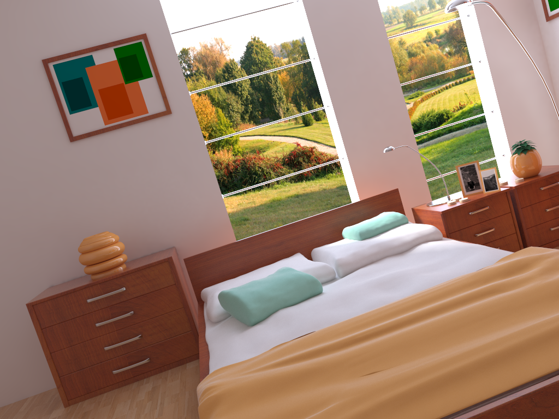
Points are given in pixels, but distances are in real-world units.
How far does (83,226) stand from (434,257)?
2100 mm

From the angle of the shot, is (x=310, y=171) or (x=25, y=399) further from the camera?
(x=310, y=171)

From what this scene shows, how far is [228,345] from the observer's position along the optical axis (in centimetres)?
195

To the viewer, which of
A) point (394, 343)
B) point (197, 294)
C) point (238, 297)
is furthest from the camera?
point (197, 294)

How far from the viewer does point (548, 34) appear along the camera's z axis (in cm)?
344

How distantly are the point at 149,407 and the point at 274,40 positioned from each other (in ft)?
13.3

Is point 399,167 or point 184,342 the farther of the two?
point 399,167

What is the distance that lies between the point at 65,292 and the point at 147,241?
0.61 m

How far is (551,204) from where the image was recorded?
282cm

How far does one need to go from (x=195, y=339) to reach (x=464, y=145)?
12.6ft

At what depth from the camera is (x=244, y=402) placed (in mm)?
1416

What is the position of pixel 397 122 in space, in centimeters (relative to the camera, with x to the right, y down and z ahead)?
(82, -60, 336)

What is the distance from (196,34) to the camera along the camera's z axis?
16.8ft

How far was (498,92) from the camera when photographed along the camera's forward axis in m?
3.48

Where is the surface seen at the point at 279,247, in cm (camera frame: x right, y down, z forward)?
(0, 24, 300)

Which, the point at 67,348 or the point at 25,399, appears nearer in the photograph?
the point at 67,348

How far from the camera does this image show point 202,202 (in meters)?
3.16

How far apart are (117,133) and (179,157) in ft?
1.35

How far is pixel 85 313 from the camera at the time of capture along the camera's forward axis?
2.68m

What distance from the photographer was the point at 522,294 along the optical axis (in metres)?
1.53

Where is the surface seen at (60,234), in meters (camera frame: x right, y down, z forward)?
(-1.37, 0.15, 3.02)

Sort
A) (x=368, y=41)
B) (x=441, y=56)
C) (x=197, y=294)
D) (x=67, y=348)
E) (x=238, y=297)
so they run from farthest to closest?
(x=441, y=56)
(x=368, y=41)
(x=197, y=294)
(x=67, y=348)
(x=238, y=297)

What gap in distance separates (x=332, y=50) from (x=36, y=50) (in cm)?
186
